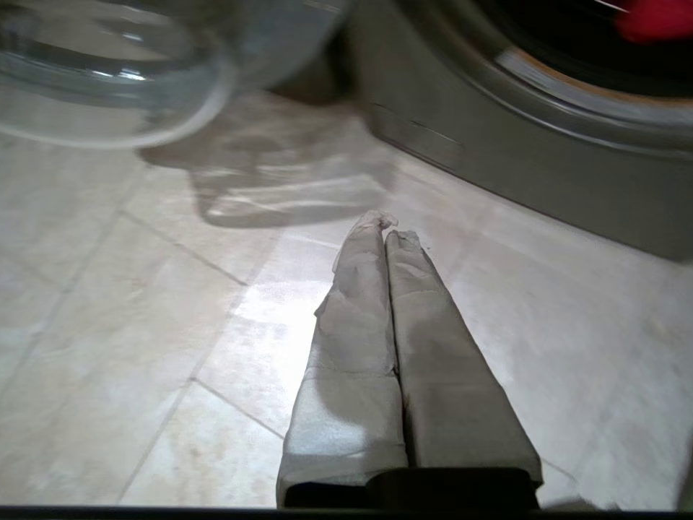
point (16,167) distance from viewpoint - 107 centimetres
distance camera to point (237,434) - 86 centimetres
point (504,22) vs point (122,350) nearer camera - point (504,22)
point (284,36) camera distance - 49 centimetres
